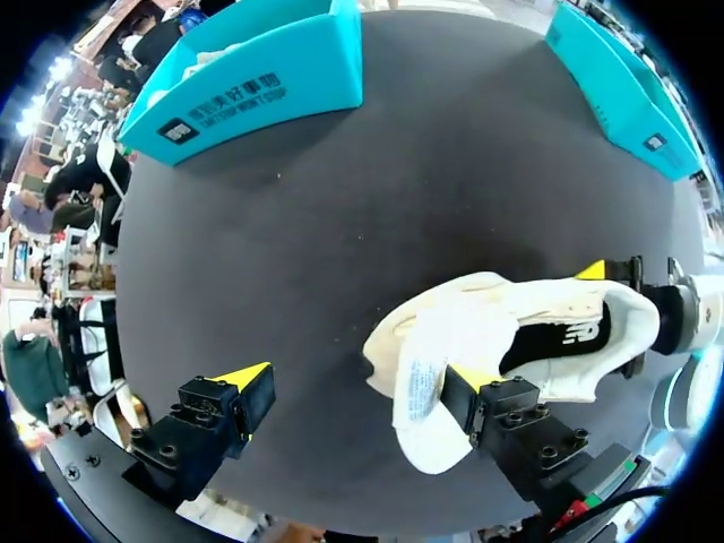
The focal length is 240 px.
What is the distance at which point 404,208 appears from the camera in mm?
232

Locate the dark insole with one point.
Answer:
(565,339)

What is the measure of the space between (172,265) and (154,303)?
91mm

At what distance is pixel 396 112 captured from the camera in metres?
0.24

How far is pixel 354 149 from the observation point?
9.59 inches

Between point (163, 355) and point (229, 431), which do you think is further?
point (163, 355)

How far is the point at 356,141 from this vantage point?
0.24 meters

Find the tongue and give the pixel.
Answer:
(424, 384)

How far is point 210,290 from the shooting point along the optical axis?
0.897 feet

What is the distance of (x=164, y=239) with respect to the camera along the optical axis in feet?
0.98

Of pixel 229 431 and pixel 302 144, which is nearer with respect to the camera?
pixel 229 431

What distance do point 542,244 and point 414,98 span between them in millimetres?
230

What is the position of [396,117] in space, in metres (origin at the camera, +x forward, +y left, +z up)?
(0.236, -0.043, 0.190)

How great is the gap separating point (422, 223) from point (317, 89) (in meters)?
0.20

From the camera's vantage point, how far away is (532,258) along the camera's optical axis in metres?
0.21

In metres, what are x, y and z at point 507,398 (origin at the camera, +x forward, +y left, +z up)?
(0.061, -0.049, -0.040)

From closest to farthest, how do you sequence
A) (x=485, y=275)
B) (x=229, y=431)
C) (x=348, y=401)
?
(x=229, y=431) → (x=485, y=275) → (x=348, y=401)

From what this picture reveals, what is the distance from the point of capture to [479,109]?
21.8 centimetres

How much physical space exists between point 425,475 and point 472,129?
42.4cm
